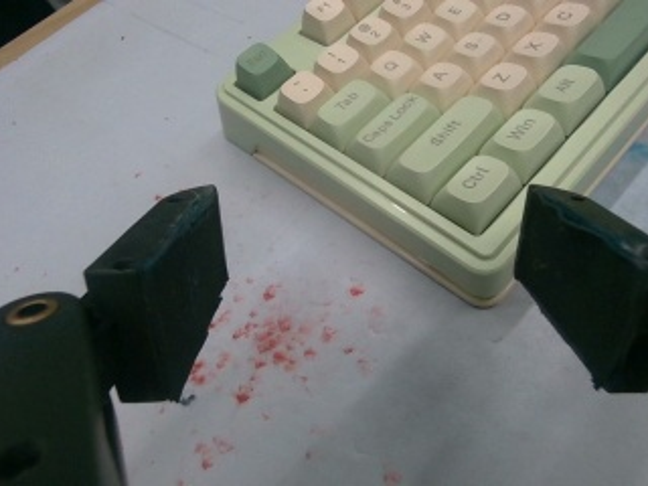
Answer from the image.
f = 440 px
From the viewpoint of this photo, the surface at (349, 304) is 0.149 m away.
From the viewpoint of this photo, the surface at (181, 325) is 0.085 m away.
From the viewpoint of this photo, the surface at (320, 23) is 0.181 m away.
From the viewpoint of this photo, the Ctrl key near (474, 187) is 0.125 m away.
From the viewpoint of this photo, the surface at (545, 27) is 0.152 m away.
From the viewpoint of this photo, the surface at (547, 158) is 0.132 m away.
